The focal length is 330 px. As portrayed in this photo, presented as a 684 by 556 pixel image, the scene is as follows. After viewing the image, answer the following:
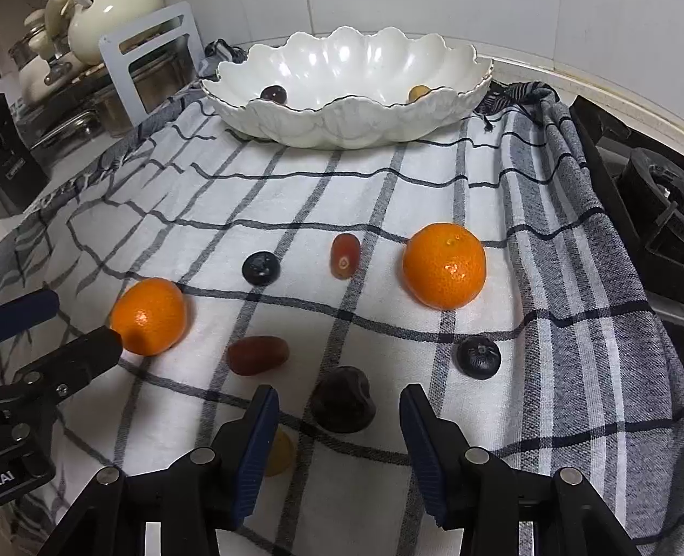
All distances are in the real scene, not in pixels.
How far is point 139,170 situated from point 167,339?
0.248 metres

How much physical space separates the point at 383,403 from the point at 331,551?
0.073m

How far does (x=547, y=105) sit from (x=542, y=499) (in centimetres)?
34.0

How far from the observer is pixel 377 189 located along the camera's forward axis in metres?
0.229

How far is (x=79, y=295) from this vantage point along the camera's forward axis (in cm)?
20.6

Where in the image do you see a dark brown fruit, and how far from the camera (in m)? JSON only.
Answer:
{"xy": [341, 398], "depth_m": 0.129}

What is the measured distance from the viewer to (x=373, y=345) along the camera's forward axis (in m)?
0.163

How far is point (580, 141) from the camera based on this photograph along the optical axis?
19.8 centimetres

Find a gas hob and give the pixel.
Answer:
(674, 217)

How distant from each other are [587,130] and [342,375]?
296 mm

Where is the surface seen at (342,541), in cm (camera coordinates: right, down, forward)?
(0.0, 10.9, 10.7)

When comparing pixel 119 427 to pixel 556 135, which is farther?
pixel 556 135

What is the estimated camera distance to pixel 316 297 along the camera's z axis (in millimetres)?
184

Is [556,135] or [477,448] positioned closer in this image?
[477,448]

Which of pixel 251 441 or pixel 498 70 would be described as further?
pixel 498 70

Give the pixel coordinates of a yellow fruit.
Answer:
(279, 452)

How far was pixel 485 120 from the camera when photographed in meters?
0.291

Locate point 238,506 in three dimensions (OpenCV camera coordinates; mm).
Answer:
(-24, 53, 61)

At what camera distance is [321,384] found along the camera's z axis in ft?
0.451

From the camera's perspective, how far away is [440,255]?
0.505 feet

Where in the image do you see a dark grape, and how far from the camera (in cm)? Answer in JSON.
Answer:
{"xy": [272, 93], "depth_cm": 31.7}
